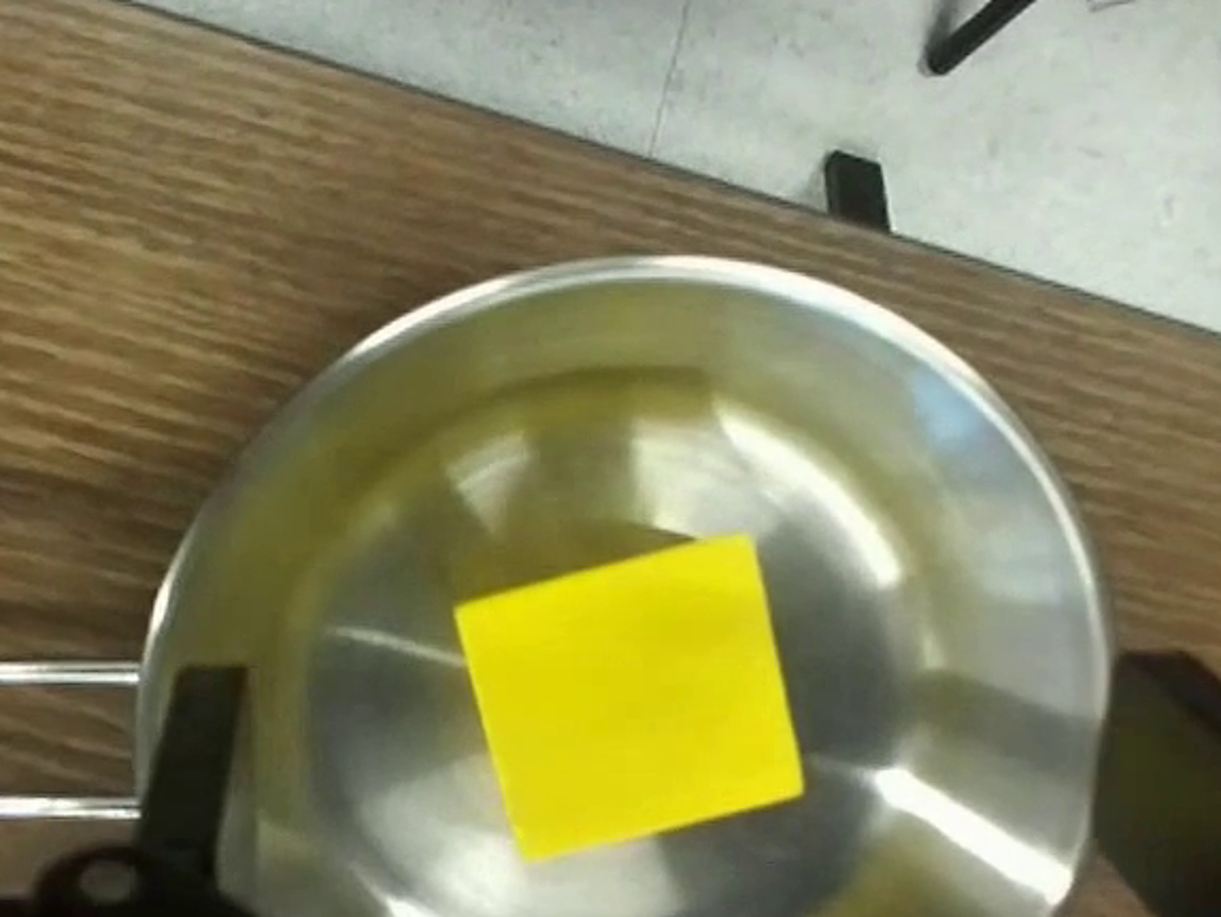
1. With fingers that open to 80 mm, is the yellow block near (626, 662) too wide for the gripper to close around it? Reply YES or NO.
NO
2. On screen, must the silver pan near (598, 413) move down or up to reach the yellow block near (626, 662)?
down
